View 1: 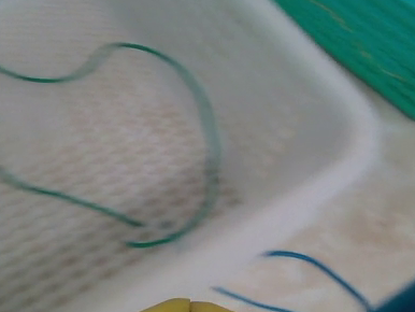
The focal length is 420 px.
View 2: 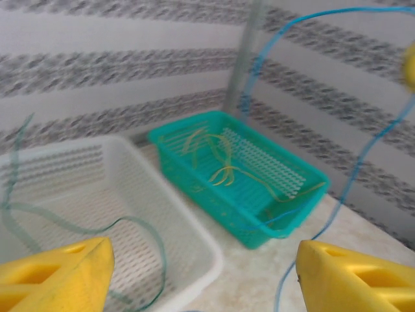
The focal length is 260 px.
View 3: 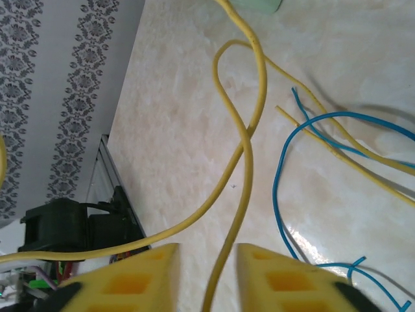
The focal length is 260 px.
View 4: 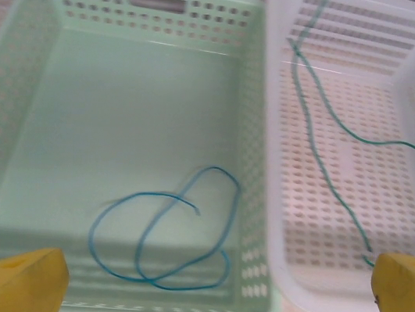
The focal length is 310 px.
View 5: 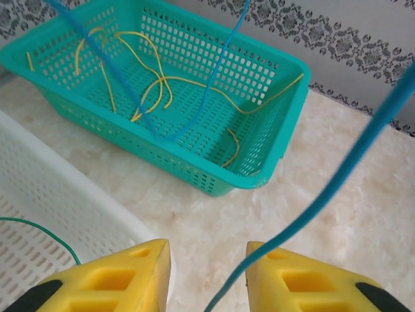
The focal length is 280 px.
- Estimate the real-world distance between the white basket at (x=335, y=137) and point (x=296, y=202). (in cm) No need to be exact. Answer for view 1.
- 5 centimetres
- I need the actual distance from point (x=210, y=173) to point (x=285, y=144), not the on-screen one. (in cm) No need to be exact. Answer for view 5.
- 10 centimetres
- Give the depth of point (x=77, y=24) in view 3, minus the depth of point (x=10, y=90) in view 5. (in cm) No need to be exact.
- 11 centimetres
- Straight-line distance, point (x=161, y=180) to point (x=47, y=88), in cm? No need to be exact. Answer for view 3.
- 39 centimetres
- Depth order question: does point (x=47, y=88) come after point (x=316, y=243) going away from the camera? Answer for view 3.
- yes
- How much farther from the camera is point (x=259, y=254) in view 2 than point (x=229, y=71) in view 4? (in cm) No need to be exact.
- 9 centimetres
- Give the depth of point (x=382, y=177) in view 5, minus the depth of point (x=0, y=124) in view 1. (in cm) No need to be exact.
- 14 centimetres
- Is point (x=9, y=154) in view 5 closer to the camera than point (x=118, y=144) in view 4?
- yes
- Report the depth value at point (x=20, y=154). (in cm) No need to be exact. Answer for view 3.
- 60 centimetres
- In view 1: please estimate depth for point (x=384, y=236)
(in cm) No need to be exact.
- 29 centimetres
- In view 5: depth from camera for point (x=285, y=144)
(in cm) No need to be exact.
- 31 centimetres
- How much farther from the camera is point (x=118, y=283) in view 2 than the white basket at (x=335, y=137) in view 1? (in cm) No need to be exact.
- 17 centimetres
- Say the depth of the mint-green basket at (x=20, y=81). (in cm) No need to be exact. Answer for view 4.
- 31 centimetres
